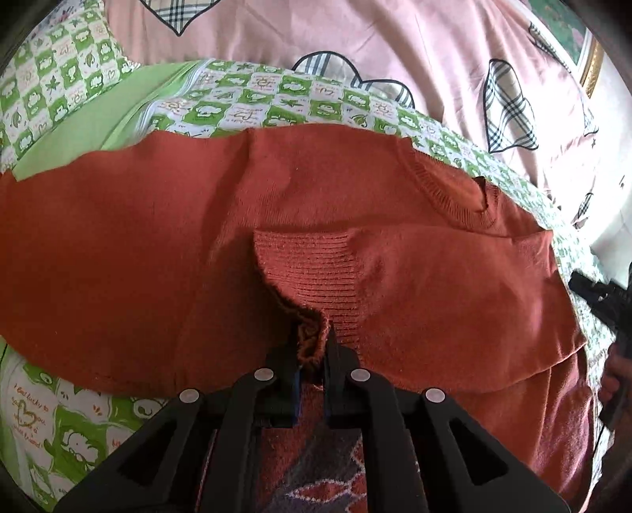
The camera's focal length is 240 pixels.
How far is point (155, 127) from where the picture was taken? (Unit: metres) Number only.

0.164

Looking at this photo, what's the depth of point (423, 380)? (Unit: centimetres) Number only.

11.7

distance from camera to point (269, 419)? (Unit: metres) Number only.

0.064

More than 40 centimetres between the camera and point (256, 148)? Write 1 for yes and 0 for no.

0

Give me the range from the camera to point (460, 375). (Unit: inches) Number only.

5.0

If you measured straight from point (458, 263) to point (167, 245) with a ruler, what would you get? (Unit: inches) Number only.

8.2

